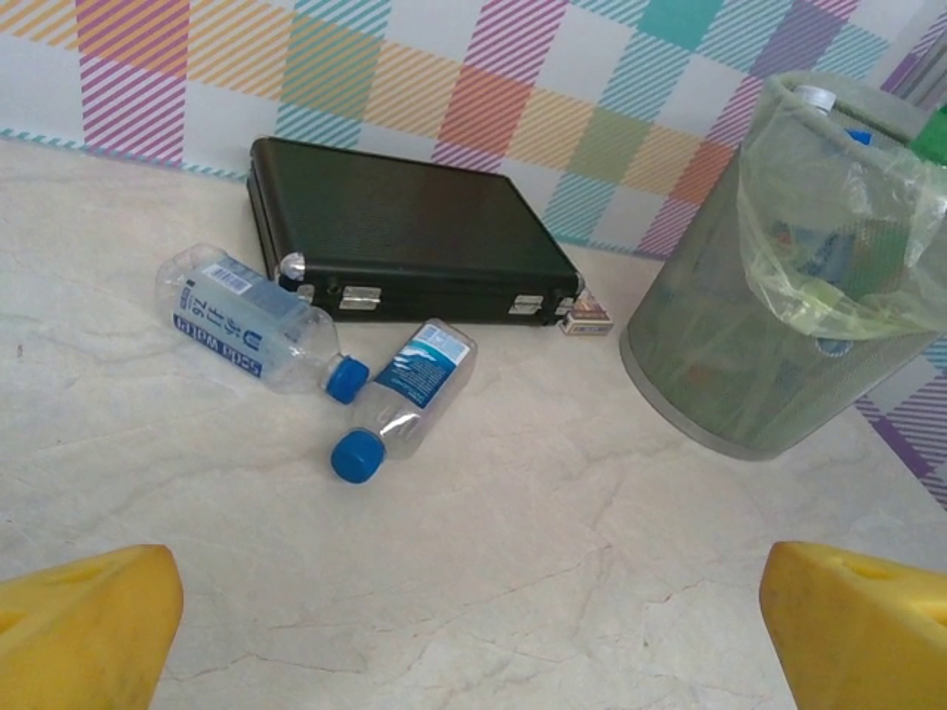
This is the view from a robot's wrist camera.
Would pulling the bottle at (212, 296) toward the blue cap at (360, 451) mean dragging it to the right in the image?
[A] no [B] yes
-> [B]
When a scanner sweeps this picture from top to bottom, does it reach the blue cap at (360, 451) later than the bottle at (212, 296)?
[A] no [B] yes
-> [B]
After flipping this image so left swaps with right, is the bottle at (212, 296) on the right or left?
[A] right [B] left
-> [A]
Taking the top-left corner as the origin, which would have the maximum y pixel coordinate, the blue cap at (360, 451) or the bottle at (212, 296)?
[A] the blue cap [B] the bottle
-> [A]
